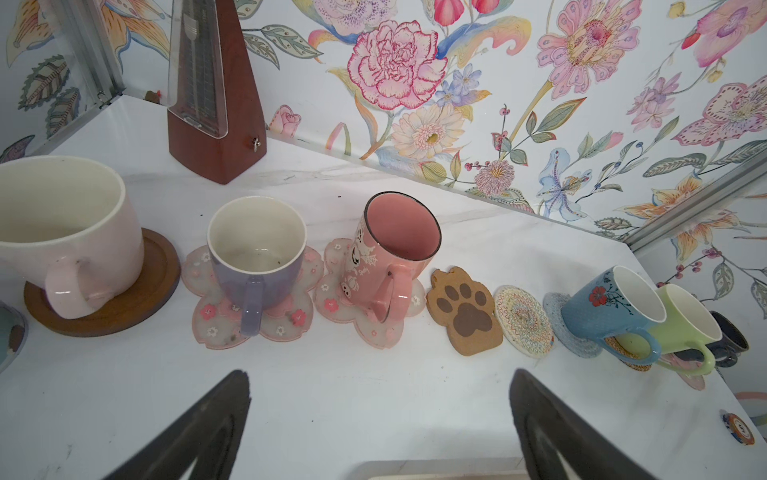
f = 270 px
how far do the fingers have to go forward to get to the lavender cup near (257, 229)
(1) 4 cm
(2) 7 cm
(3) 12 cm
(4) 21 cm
4
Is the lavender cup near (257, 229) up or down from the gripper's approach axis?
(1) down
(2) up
1
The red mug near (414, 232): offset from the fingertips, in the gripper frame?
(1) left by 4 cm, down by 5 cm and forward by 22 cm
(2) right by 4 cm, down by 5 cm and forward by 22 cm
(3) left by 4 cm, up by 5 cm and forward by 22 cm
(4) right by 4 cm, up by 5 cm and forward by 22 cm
2
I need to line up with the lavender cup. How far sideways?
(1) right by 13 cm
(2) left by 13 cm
2
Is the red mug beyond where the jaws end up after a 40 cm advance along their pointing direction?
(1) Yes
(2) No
2
